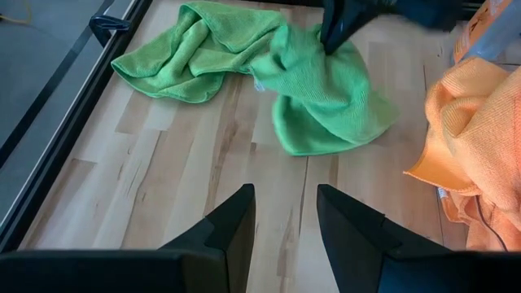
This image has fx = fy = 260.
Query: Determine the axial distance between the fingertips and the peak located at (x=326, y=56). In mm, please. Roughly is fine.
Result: Around 233 millimeters.
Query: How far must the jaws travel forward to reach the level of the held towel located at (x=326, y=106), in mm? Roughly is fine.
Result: Around 223 millimeters.
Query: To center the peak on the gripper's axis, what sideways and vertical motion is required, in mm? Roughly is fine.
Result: 64 millimeters right / 52 millimeters up.
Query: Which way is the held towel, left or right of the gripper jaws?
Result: Right.
